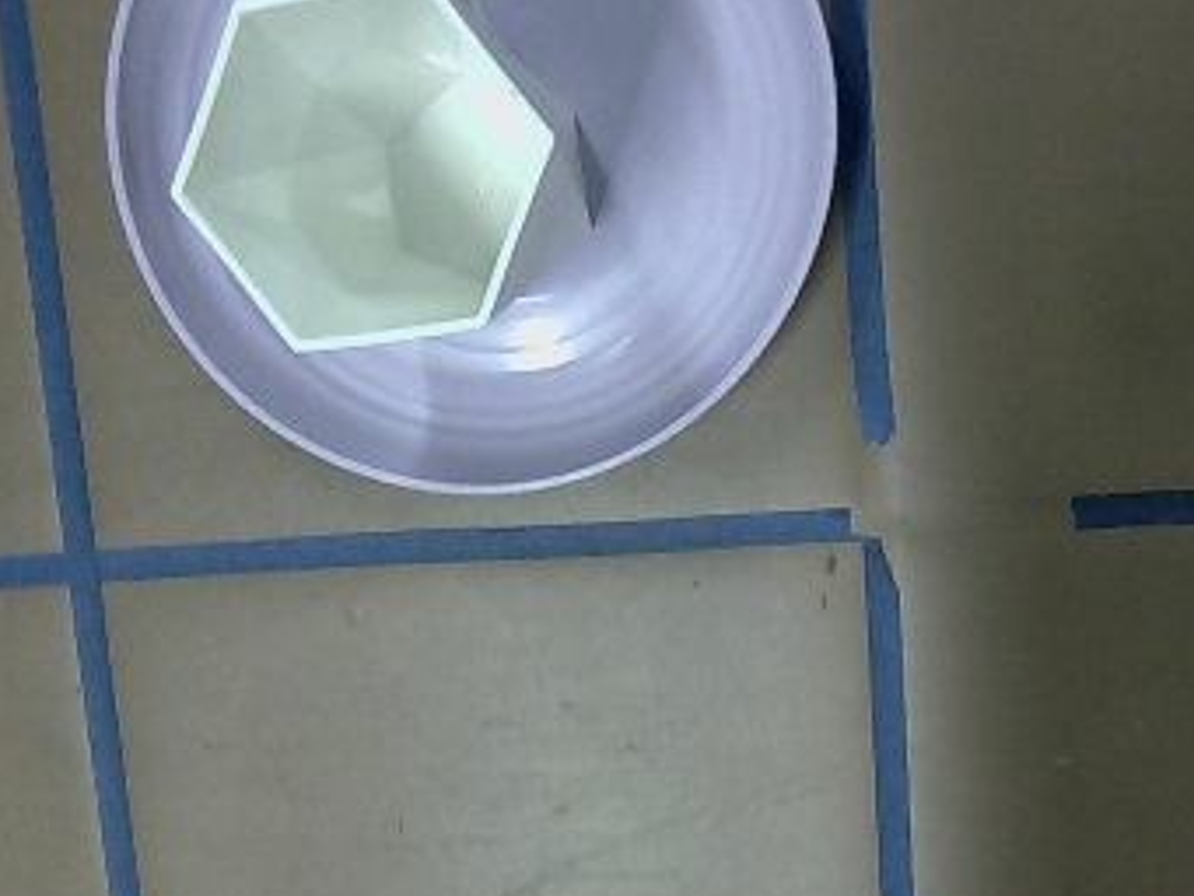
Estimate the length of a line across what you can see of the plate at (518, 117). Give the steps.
Physical size: about 20.1 cm
Edges: (106, 117), (835, 117)
Size in the image = 835 - 106 = 729 px
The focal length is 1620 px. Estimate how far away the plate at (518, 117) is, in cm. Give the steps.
Distance = focal length * physical size / size in the image = 1620 * 20.1 / 729 = 44.7 cm
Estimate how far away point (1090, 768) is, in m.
0.47
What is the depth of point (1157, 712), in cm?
46.8
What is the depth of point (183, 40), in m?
0.45
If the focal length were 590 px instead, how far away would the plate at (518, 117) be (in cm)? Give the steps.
Distance = focal length * physical size / size in the image = 590 * 20.1 / 729 = 16.3 cm
